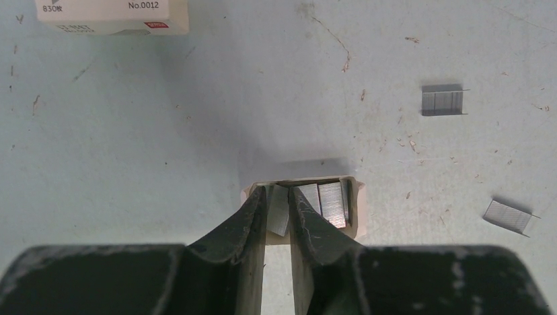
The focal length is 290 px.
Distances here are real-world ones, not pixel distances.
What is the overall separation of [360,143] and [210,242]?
10.6cm

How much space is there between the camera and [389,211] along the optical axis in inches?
6.52

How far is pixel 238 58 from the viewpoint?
15.1cm

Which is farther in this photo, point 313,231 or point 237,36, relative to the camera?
point 237,36

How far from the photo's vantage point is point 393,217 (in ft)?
0.55

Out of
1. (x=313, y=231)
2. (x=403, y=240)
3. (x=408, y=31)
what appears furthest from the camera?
(x=403, y=240)

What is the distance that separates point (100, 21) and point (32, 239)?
0.443 ft

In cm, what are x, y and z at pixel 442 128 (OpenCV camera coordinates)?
(9.0, -1.6, 15.7)

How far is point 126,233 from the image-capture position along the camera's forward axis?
16.8cm

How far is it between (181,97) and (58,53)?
67 millimetres

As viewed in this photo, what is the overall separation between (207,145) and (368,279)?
0.452 ft

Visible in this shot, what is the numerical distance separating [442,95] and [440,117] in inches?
0.45

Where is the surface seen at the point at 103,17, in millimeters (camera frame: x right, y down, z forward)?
(-73, -58, 120)

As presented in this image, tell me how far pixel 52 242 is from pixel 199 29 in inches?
5.89

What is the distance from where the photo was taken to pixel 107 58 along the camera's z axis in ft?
0.49

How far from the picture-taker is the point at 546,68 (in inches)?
5.98

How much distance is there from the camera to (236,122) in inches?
6.17

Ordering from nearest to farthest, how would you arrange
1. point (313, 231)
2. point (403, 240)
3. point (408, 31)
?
point (313, 231)
point (408, 31)
point (403, 240)

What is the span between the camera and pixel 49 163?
0.527 ft

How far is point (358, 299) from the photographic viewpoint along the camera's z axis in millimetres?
32

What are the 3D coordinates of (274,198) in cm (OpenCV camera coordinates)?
(-0.2, 2.2, 15.6)

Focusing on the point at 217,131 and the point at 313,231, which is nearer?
the point at 313,231
